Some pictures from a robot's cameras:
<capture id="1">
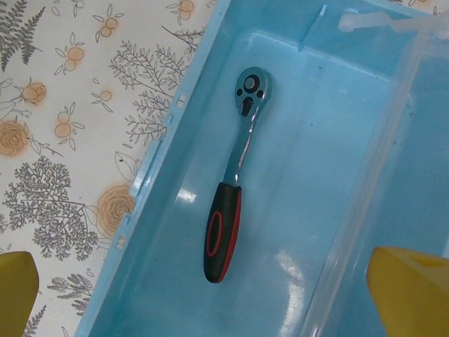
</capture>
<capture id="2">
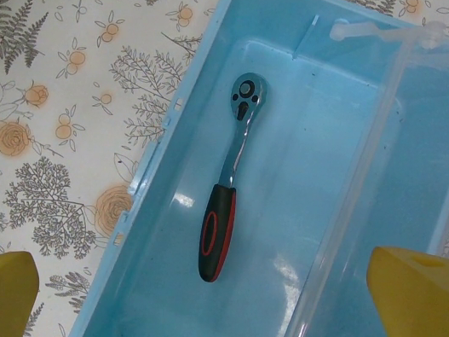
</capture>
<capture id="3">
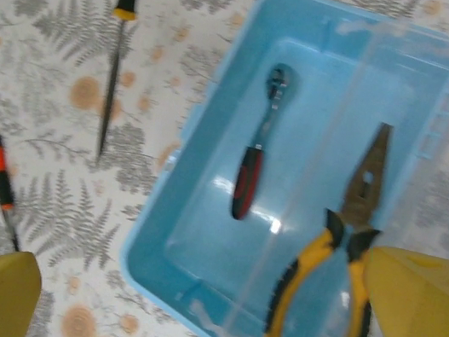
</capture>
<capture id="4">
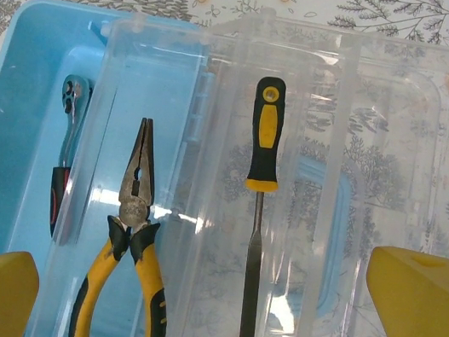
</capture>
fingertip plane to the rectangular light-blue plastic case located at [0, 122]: 17 cm.
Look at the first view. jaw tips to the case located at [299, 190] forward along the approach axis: 13 cm.
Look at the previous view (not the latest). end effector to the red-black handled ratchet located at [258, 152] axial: 20 cm.
